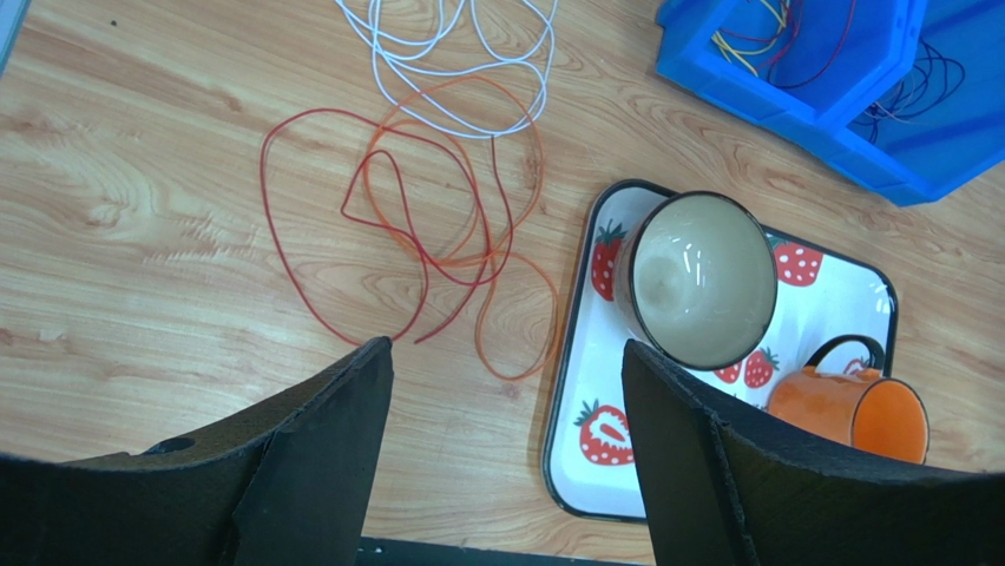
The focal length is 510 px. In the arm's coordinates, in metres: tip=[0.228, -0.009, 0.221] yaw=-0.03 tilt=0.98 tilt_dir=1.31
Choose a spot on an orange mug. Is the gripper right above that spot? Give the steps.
Orange mug: at (860, 409)
Going straight down, the gripper lands at: (403, 332)
Gap right in the picture ~ 0.369 m
Gap up in the picture ~ -0.061 m
Picture right, in the arm's axes = (cos(yaw), sin(yaw)) = (cos(-0.03), sin(-0.03)) = (1.000, -0.030)
Picture up, in the arm's axes = (-sin(yaw), cos(yaw)) = (0.030, 1.000)
Move = gap right * picture right + gap up * picture up = 0.369 * (1.000, -0.030) + (-0.061) * (0.030, 1.000) = (0.367, -0.072) m
Target = tip + move = (0.228, -0.009) + (0.367, -0.072) = (0.595, -0.081) m
Distance to move = sqrt(0.367**2 + (-0.072)**2) = 0.374 m
Lined up (within 0.02 m)? 0.374 >= 0.02, so no
